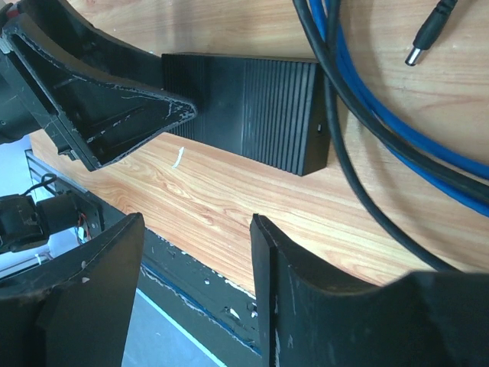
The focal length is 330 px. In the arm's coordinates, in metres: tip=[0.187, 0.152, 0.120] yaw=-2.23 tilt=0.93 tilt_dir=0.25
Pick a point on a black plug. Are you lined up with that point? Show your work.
Black plug: pixel (431, 30)
Where the gripper would land if it went straight down: (293, 178)
Gap right in the picture ≈ 0.054 m
Gap up in the picture ≈ 0.080 m
Picture right, in the arm's axes = (cos(yaw), sin(yaw)) = (cos(-2.23), sin(-2.23)) = (-0.612, -0.790)
Picture up, in the arm's axes = (-sin(yaw), cos(yaw)) = (0.790, -0.612)
Move = gap right * picture right + gap up * picture up = 0.054 * (-0.612, -0.790) + 0.080 * (0.790, -0.612) = (0.030, -0.092) m
Goal = tip + move = (0.187, 0.152) + (0.030, -0.092) = (0.217, 0.060) m
Length of the move = sqrt(0.030^2 + (-0.092)^2) = 0.097 m
Lined up (within 0.02 m)? 0.097 >= 0.02, so no
